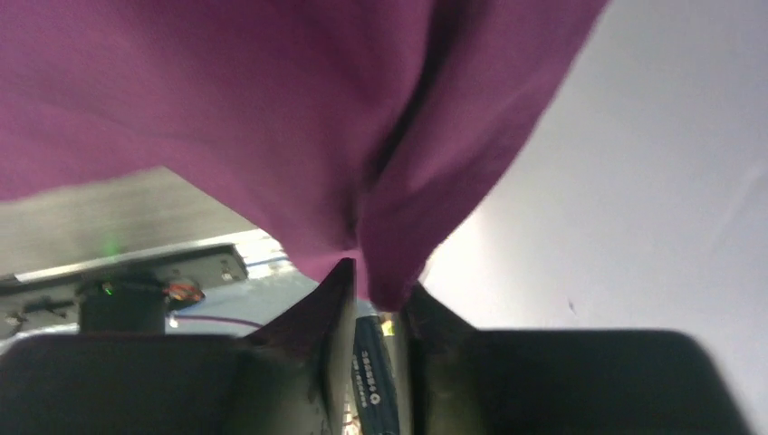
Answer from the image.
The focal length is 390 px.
the purple cloth at (342, 112) forward distance from tips along the gripper's axis ... 48 mm
the purple cloth at (342, 112) left/right of gripper ... Left
